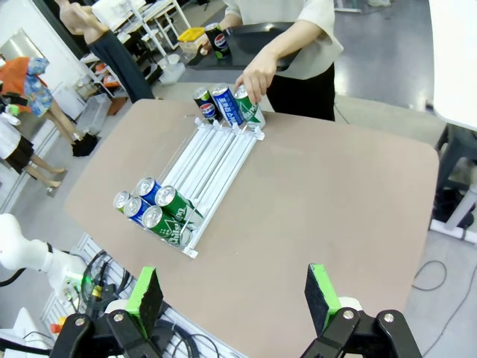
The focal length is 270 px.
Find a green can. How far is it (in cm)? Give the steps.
Position in the image: (169, 199)
Edges: (172, 216), (186, 199)
Size in pixels = √((186 − 172)² + (216 − 199)²) = 22 px
Physical size ≈ 4.7 cm
Distance = focal length × physical size ÷ size in pixels = 270 × 4.7 ÷ 22 = 57.7 cm
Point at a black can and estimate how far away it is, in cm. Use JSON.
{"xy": [214, 33], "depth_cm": 75.4}
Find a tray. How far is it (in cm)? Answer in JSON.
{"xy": [246, 40], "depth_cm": 75.7}
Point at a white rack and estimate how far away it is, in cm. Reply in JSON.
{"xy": [203, 169], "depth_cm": 75.6}
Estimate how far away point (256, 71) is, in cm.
59.3
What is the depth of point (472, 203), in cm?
88.6
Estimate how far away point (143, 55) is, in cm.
297.0
